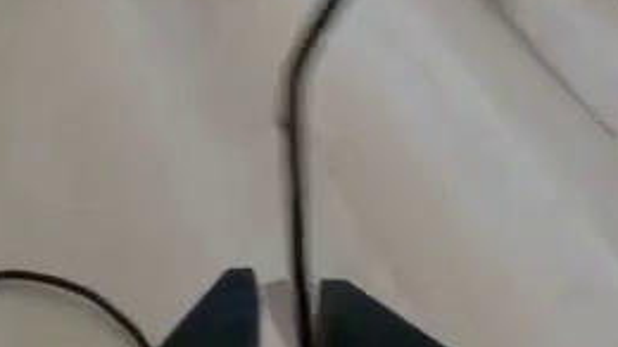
> Judge whether pixel [62, 79] lies more than 0.5 meters away from the camera. (Y/N)
N
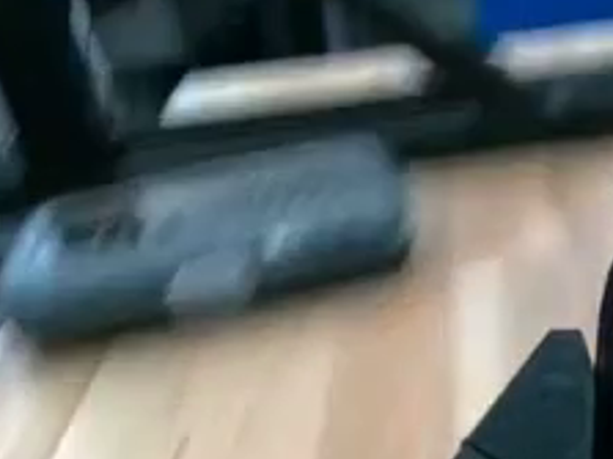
> Judge whether pixel [138, 70] lies more than 1.2 meters away from the camera. (Y/N)
Y
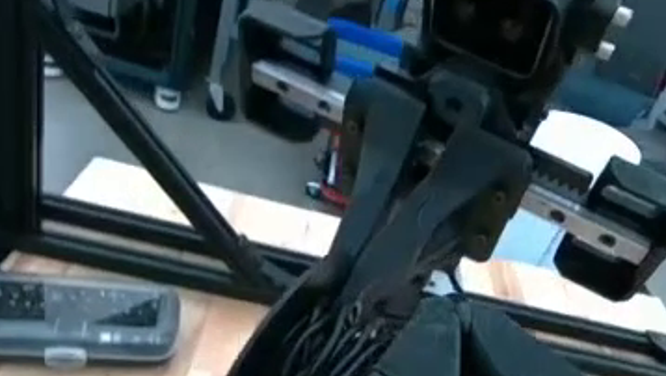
> Judge whether pixel [551, 94] lies more than 0.09 meters away from the camera. (Y/N)
Y
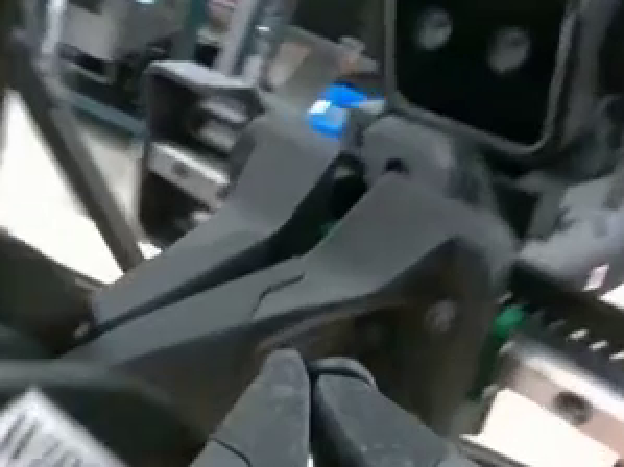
> Judge whether pixel [182, 386] lies more than 0.05 meters away from the camera. (Y/N)
Y
